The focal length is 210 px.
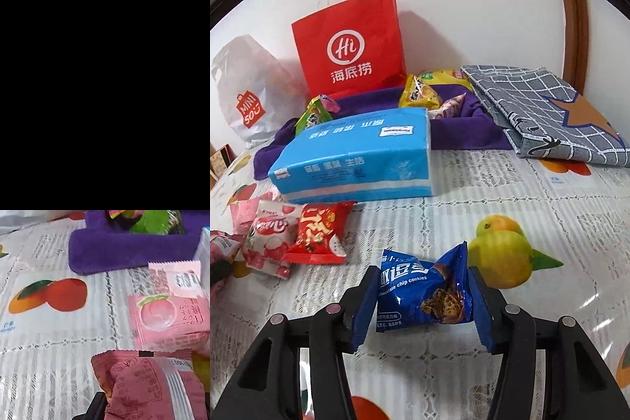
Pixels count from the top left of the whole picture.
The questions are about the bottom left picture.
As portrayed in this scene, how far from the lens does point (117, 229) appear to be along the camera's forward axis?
0.29 metres

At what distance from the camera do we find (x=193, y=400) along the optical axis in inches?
2.99

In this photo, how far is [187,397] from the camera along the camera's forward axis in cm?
7.7

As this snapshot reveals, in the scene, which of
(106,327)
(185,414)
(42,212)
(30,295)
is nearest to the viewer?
(185,414)

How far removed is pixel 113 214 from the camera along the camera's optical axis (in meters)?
0.28

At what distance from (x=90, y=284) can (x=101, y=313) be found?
0.04m

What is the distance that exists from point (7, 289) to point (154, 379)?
199 millimetres

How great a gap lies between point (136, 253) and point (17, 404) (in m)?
0.18

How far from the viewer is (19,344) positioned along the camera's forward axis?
0.17 m

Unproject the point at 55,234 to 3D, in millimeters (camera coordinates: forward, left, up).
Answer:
(312, 83, 128)

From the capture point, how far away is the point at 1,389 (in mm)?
138

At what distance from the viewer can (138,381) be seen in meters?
0.09

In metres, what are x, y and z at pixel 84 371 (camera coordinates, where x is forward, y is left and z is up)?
(0.143, 0.015, -0.039)

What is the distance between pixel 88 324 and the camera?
0.17 m

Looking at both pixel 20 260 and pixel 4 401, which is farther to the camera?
pixel 20 260

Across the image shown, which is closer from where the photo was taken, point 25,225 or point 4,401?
point 4,401

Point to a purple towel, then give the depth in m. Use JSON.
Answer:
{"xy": [115, 251], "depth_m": 0.214}

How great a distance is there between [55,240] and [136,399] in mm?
277
